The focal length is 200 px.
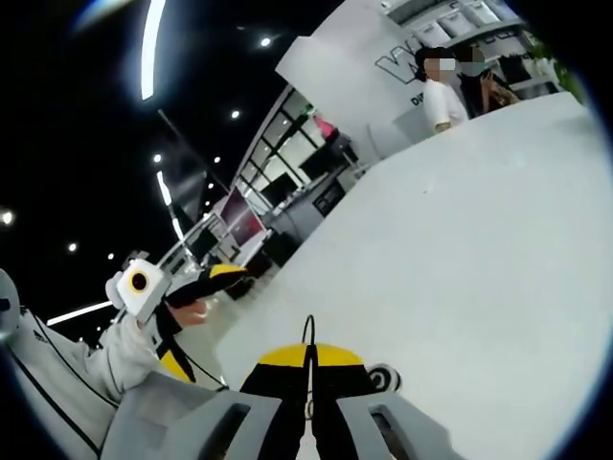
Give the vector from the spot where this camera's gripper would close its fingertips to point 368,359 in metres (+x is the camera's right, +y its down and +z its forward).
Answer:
(0.066, 0.074, 0.078)

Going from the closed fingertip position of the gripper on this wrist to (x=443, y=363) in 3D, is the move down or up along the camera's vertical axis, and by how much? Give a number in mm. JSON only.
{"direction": "down", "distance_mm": 51}

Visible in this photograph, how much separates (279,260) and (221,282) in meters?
2.921

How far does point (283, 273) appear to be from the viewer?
2.174 ft

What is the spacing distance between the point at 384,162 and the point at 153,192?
3762 mm

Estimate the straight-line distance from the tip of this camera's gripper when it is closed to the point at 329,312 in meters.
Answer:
0.215

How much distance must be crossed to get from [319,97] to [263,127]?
186.6 centimetres

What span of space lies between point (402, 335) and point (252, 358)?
1.021 feet

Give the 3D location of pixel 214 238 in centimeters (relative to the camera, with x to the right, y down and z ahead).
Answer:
(-176.6, -10.9, 347.6)

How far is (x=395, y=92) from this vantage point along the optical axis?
5.066 ft

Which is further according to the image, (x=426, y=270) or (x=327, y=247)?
(x=327, y=247)

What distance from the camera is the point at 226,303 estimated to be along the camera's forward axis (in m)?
3.746

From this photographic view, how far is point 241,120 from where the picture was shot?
10.009 ft

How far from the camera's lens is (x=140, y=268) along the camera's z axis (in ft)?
0.633

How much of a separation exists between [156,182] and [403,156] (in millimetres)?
3677

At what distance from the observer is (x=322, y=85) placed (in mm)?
1813

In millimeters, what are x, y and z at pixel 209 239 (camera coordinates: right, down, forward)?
(-1847, -91, 3431)

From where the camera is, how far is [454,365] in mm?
124

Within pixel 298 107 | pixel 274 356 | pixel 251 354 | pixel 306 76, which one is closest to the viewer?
pixel 274 356

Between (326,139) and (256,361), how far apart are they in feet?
8.105

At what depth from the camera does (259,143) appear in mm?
3963

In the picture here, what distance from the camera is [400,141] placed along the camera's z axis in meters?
1.799

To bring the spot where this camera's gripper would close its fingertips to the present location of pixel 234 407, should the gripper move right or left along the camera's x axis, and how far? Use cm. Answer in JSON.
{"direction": "left", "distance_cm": 2.8}

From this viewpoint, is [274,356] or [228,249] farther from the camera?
[228,249]

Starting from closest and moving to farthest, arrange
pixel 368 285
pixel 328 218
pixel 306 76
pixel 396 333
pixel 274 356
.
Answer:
pixel 274 356, pixel 396 333, pixel 368 285, pixel 328 218, pixel 306 76

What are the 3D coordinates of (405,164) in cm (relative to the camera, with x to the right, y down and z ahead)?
(38.3, -31.6, 69.3)

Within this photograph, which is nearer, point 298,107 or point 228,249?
point 298,107
